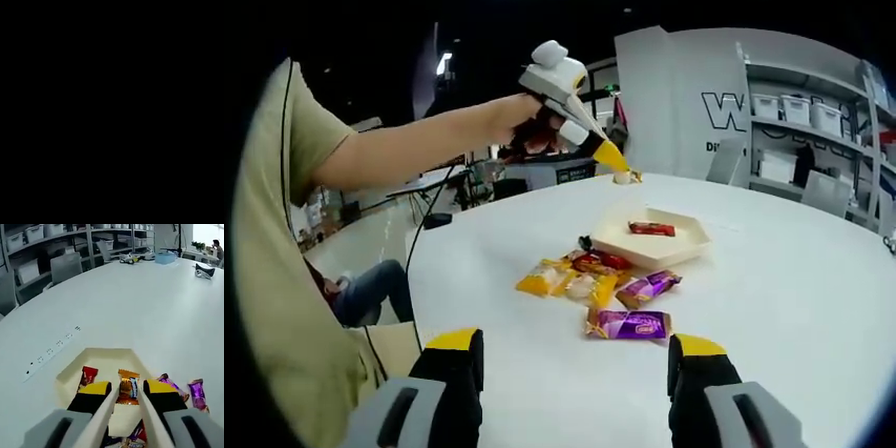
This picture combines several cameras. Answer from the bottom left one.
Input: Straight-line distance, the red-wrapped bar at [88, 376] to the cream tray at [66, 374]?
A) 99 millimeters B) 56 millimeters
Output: B)
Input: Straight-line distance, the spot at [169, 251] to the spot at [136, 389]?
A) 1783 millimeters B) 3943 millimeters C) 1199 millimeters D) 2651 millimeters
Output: A)
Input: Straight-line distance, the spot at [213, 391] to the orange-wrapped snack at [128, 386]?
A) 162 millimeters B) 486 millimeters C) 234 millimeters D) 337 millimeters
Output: C)
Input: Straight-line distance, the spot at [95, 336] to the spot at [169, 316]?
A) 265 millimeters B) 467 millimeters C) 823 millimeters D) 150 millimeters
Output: A)
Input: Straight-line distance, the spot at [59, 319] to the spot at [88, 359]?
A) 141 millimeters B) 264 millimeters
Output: B)
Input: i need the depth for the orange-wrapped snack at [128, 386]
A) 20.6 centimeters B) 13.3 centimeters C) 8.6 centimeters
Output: B)
